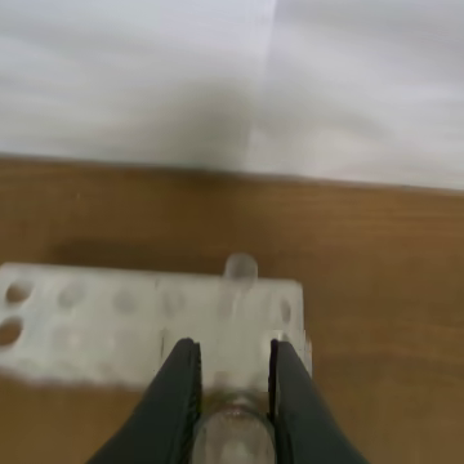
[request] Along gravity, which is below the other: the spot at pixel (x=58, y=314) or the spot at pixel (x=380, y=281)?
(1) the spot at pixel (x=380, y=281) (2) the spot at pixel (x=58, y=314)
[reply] 1
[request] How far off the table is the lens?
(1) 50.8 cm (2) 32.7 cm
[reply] 2
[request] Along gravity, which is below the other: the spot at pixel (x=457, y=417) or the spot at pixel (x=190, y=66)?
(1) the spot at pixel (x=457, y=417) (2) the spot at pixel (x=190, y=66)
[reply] 1
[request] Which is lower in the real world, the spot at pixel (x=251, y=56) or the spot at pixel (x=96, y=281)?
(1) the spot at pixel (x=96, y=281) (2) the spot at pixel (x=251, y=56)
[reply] 1
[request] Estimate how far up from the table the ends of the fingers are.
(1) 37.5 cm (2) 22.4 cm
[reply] 2
